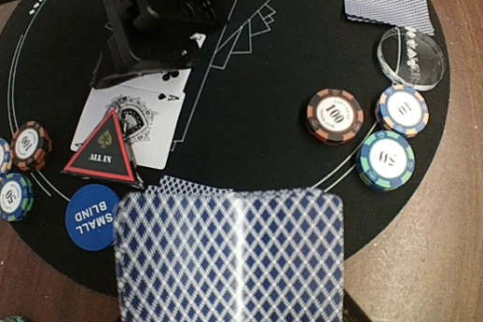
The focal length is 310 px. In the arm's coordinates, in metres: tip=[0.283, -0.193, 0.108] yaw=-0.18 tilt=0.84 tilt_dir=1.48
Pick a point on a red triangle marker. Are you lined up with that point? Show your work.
Red triangle marker: at (103, 159)
Going straight down, the gripper lands at: (243, 296)
Gap right in the picture ≈ -0.109 m
Gap up in the picture ≈ 0.077 m
Picture right, in the arm's axes = (cos(yaw), sin(yaw)) = (cos(-0.18), sin(-0.18)) = (0.984, -0.179)
Picture up, in the arm's axes = (-sin(yaw), cos(yaw)) = (0.179, 0.984)
Move = gap right × picture right + gap up × picture up = -0.109 × (0.984, -0.179) + 0.077 × (0.179, 0.984) = (-0.093, 0.095) m
Goal = tip + move = (0.283, -0.193) + (-0.093, 0.095) = (0.190, -0.098) m
Distance to move = √((-0.093)² + 0.095²) = 0.133 m
Lined up (within 0.02 m)? 0.133 ≥ 0.02, so no
